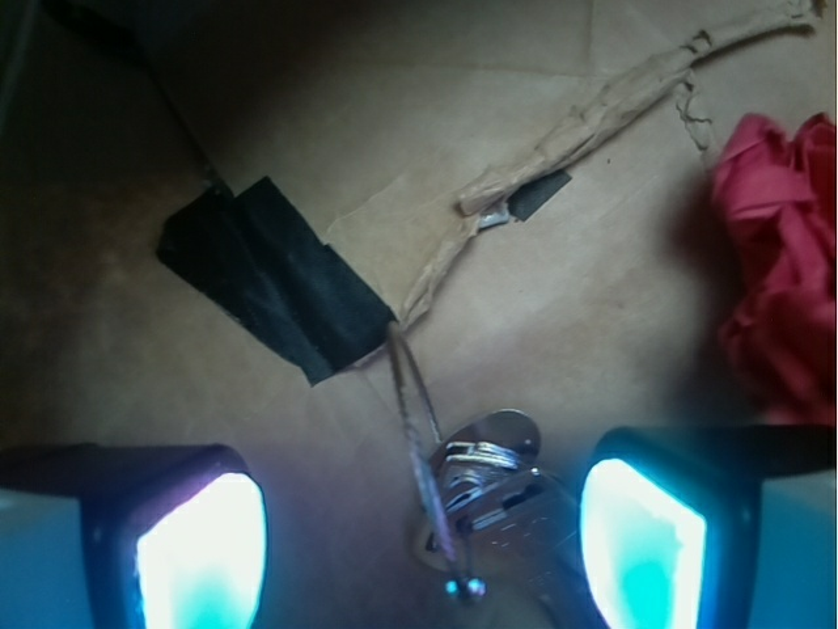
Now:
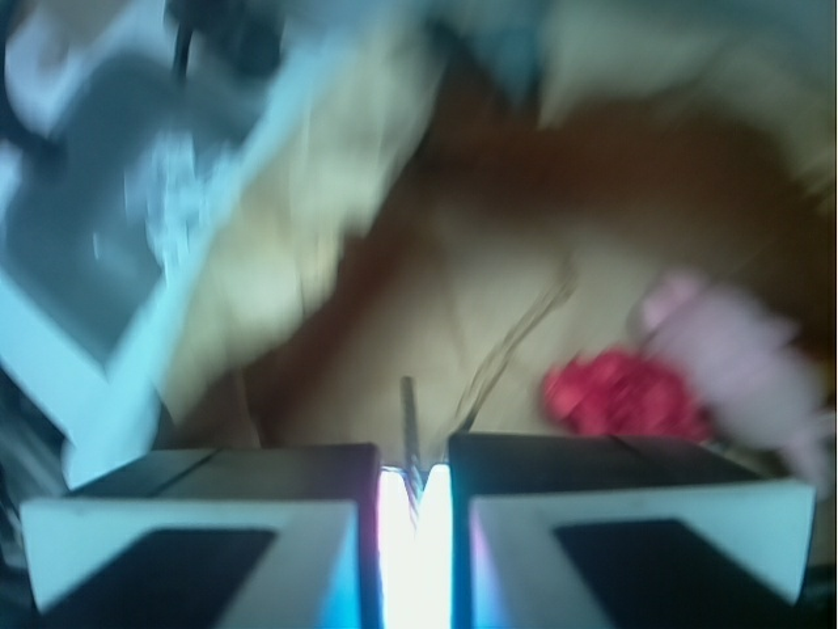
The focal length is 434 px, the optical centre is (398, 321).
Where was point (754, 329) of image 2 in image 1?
out of view
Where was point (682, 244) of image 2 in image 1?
out of view
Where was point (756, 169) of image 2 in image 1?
out of view
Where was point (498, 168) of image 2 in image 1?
out of view
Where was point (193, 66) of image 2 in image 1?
out of view
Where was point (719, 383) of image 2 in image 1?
out of view
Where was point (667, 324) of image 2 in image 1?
out of view
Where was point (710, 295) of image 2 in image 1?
out of view
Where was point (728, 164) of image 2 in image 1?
out of view
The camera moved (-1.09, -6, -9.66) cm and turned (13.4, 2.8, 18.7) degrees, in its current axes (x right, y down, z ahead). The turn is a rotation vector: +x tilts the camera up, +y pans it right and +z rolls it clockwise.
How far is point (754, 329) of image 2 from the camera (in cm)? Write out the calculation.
In image 1: out of view, so can't triangulate
Depth by eye ≈ 15.2 cm
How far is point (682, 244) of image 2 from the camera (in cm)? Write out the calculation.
In image 1: out of view, so can't triangulate
Depth by eye ≈ 18.0 cm
